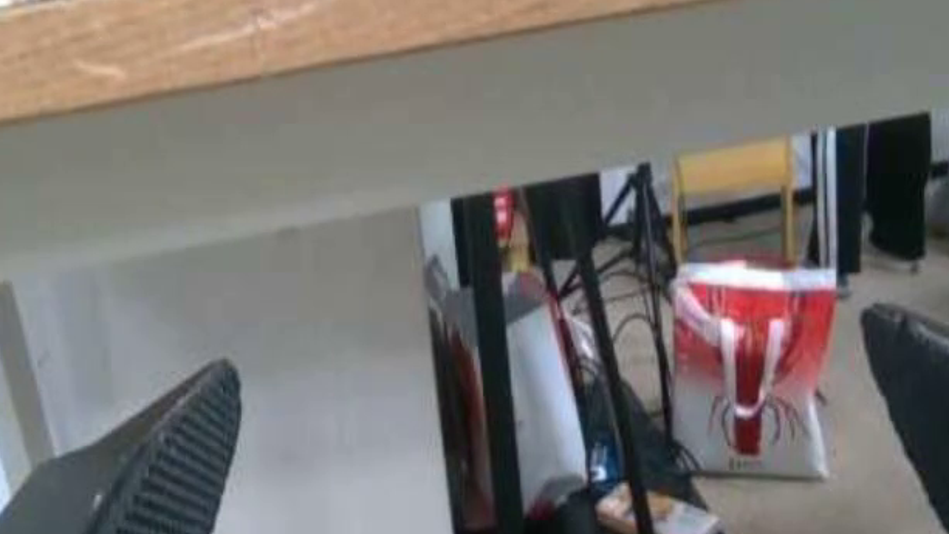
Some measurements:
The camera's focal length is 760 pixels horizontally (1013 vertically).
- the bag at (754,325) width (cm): 26.3
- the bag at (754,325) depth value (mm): 1406
